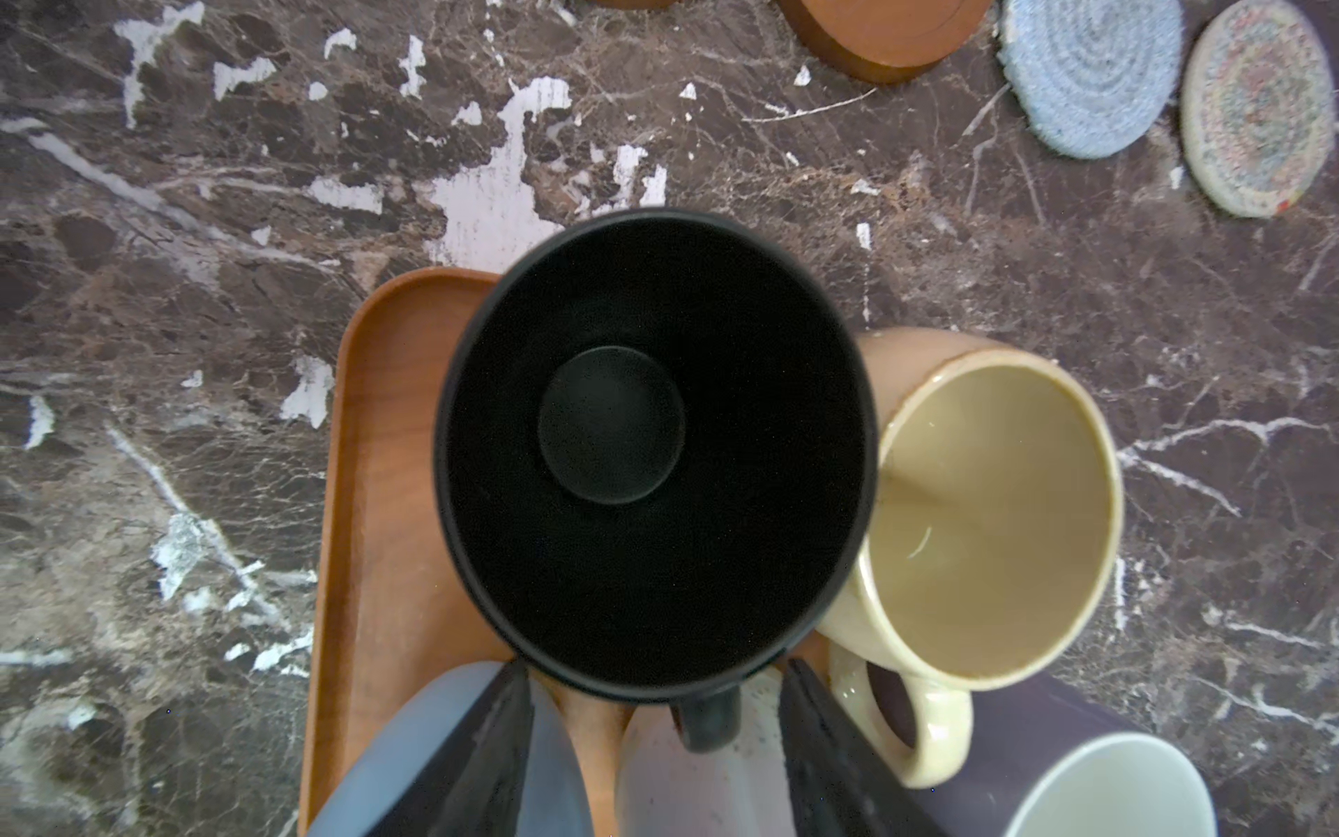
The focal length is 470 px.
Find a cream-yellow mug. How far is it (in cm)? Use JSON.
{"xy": [973, 588], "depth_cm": 14.9}
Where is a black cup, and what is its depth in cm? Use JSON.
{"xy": [653, 457], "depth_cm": 17.8}
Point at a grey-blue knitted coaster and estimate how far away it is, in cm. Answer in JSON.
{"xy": [1090, 56], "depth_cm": 22.4}
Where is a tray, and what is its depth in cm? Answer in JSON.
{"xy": [402, 626], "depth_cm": 17.6}
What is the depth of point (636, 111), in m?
0.189
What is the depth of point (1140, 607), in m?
0.257
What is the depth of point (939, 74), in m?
0.216
